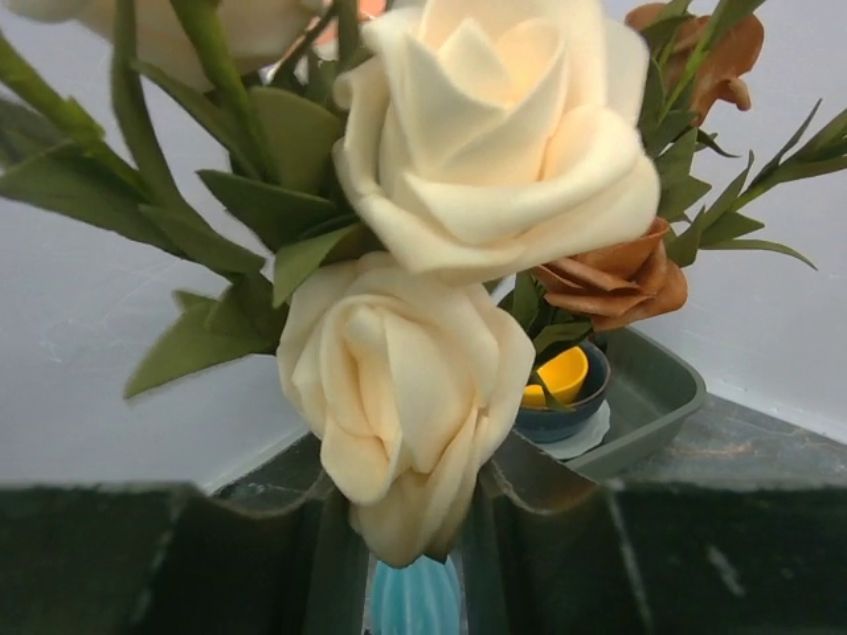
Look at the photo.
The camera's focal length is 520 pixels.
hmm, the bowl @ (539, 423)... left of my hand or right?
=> Measured against the claw, the bowl @ (539, 423) lies right.
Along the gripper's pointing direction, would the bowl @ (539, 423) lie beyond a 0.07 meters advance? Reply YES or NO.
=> YES
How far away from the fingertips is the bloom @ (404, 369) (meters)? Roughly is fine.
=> The distance from the fingertips to the bloom @ (404, 369) is 0.06 meters.
